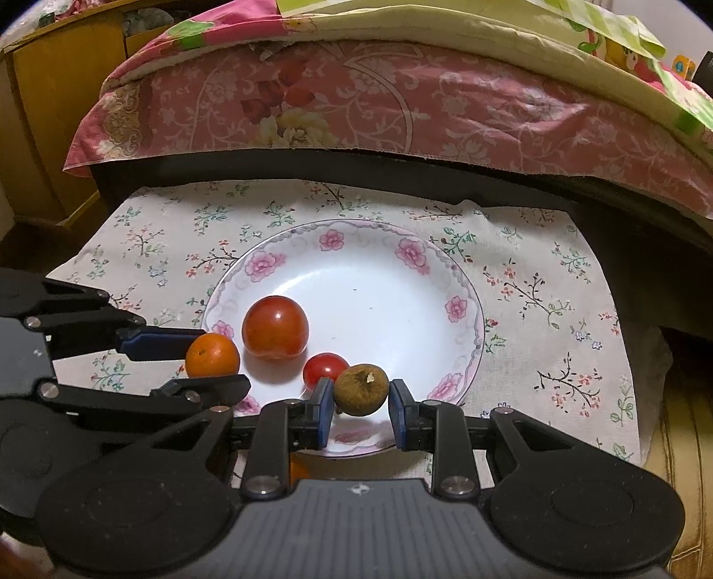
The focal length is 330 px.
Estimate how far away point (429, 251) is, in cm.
24.2
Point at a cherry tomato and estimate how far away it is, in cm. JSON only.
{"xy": [324, 369], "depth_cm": 18.6}
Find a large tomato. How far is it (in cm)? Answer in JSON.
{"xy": [275, 328], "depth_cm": 19.2}
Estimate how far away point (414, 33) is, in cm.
22.6
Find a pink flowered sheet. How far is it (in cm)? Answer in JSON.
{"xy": [357, 98], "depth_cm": 26.9}
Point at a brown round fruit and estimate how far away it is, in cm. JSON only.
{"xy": [361, 390], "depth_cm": 13.3}
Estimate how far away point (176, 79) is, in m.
0.278
